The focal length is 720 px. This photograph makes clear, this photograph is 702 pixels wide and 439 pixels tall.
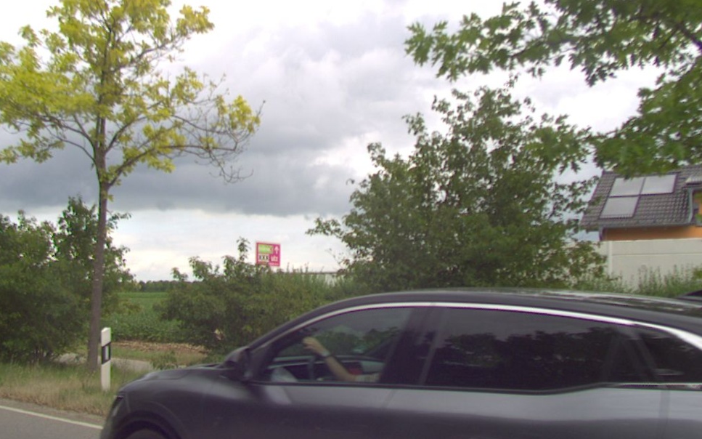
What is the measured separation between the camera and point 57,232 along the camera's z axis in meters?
13.5

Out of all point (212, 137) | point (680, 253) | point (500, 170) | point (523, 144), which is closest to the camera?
point (523, 144)

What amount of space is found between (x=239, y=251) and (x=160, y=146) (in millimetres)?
5290

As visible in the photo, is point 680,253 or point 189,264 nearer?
point 189,264

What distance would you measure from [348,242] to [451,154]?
1592 mm

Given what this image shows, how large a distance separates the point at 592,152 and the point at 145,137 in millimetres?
9460

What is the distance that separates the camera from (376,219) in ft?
30.4

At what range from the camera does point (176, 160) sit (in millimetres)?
11991

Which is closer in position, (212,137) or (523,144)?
(523,144)

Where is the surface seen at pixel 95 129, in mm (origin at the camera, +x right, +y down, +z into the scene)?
(-4146, -1417, 11492)

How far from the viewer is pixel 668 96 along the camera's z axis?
22.5 feet

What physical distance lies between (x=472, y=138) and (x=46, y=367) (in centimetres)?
899

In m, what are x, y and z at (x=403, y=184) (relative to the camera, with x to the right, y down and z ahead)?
(0.63, -0.42, 9.10)

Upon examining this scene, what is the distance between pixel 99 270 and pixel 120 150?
2516 millimetres

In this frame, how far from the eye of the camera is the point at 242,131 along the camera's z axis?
13348 millimetres

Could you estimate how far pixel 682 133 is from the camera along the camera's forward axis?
666 cm

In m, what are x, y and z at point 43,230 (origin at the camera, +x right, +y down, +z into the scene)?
(-5.88, 0.20, 13.37)

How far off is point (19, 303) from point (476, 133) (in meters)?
8.23

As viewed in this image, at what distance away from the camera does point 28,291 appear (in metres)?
12.1

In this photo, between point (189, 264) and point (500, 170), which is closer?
point (500, 170)

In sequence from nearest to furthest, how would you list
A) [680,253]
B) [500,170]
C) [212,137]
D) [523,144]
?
[523,144] < [500,170] < [212,137] < [680,253]

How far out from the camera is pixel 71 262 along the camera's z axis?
1305 cm

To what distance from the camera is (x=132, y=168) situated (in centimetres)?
1243
